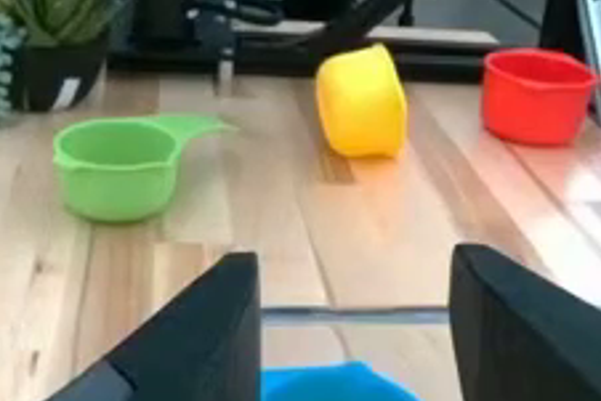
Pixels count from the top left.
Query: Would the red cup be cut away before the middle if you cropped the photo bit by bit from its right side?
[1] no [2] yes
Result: [2]
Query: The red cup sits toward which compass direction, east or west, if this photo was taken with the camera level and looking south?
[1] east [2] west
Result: [2]
